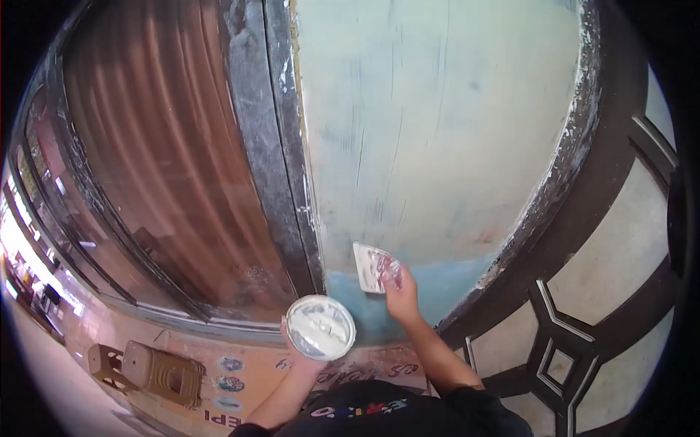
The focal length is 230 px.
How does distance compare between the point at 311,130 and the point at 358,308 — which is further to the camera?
the point at 358,308

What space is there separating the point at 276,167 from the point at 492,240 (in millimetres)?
600

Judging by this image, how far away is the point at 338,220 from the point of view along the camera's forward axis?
1.566ft

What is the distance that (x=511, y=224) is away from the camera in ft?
1.667

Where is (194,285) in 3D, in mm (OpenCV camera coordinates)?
(-1051, 453, 1309)

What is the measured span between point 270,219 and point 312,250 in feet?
0.427

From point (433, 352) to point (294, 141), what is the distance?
476 millimetres

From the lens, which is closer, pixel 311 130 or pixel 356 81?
pixel 356 81

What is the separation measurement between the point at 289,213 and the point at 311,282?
0.945ft

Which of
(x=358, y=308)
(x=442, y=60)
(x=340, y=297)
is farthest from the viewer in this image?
(x=358, y=308)

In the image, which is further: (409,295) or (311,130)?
(409,295)

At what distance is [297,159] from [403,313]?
13.67 inches

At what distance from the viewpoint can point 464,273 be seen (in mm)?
690

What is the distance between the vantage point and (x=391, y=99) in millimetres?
295

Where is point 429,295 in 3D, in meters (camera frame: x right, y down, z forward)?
(0.363, 0.302, 0.844)

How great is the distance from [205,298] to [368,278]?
64.29 inches

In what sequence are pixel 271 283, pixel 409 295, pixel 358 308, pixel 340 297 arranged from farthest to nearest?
pixel 271 283
pixel 358 308
pixel 340 297
pixel 409 295

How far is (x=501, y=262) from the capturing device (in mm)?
590

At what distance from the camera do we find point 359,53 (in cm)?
24.3

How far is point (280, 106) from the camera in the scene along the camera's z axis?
30.3 centimetres

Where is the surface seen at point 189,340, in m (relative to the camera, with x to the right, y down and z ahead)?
(-1.246, 0.966, 1.325)

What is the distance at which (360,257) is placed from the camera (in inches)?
18.73

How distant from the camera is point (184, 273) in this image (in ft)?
3.822
